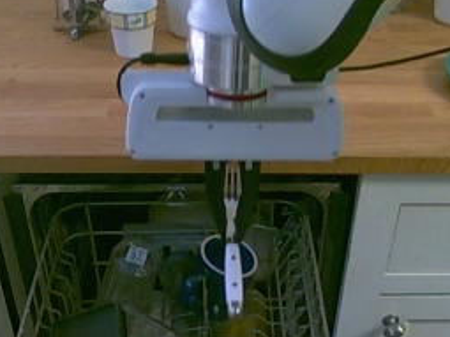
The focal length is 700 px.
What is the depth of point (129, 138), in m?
0.650
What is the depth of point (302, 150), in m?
0.655
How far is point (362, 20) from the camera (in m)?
0.446
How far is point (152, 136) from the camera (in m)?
0.648
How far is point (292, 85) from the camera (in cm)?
61.1
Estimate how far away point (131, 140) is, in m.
0.651
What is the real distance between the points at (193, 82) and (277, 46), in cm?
16.7
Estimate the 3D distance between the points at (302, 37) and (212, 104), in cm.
18.9
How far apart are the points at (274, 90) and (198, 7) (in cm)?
9.7
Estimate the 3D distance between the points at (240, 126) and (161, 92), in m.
0.078
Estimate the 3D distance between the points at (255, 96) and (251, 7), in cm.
16.1
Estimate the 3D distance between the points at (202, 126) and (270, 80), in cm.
8.1
